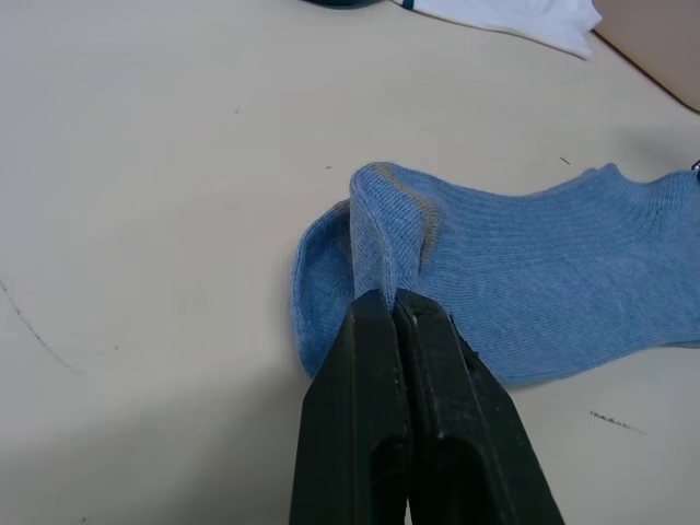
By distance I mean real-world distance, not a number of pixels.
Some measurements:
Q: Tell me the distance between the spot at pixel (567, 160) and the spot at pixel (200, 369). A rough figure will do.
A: 0.22 m
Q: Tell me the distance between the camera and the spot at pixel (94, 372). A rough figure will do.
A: 0.10 m
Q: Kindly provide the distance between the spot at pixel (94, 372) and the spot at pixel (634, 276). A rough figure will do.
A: 0.19 m
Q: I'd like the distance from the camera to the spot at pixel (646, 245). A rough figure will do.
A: 0.19 m
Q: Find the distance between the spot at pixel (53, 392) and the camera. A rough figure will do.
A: 0.10 m
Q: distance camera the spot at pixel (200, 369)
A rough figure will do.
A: 0.11 m
